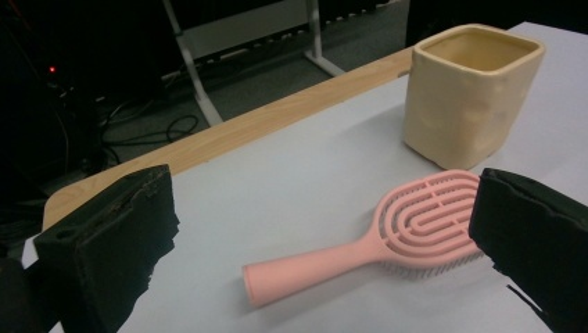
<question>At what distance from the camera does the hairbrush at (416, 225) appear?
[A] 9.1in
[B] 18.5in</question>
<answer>A</answer>
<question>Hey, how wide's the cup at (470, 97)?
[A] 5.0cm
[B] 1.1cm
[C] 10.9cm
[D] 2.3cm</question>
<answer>C</answer>
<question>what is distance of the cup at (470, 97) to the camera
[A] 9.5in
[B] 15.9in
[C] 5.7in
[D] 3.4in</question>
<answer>A</answer>
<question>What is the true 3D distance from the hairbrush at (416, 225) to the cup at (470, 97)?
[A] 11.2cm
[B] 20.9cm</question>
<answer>A</answer>
